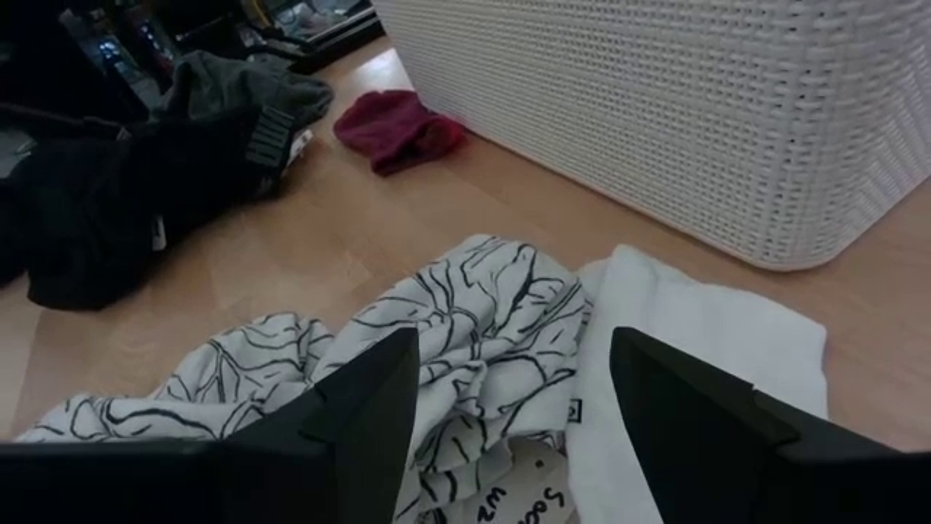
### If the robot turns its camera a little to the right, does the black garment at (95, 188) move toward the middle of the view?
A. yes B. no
B.

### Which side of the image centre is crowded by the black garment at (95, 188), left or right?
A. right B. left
B.

